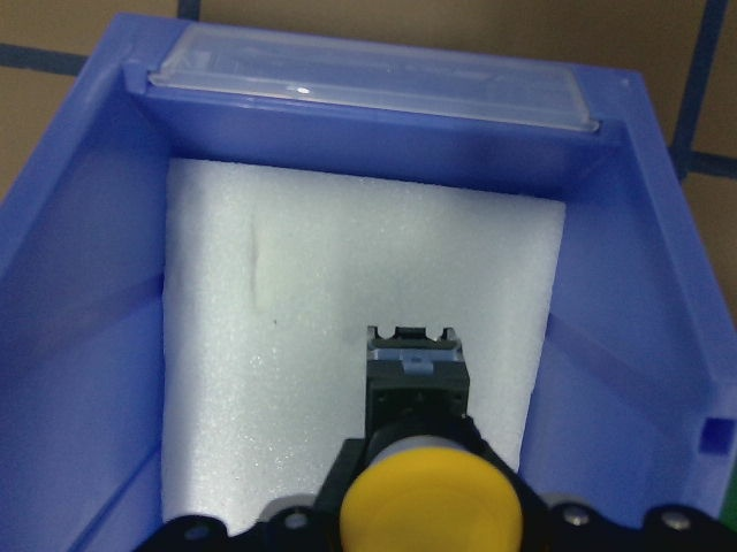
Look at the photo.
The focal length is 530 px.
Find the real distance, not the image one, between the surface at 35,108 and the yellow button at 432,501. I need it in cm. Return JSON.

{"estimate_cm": 24.9}

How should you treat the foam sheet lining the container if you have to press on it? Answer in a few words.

Press gently to avoid denting it.

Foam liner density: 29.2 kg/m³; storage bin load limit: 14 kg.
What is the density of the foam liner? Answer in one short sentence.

The foam liner's density is 29.2 kg/m³.

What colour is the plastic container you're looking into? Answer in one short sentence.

The container is blue.

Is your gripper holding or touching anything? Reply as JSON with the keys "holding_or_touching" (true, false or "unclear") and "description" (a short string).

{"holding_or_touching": "unclear", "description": "A dark part with a round yellow top is at the gripper, but it is not clear whether it is held."}

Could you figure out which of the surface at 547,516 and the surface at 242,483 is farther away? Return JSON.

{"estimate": "surface at 242,483"}

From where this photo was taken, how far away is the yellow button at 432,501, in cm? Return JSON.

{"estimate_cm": 11.0}

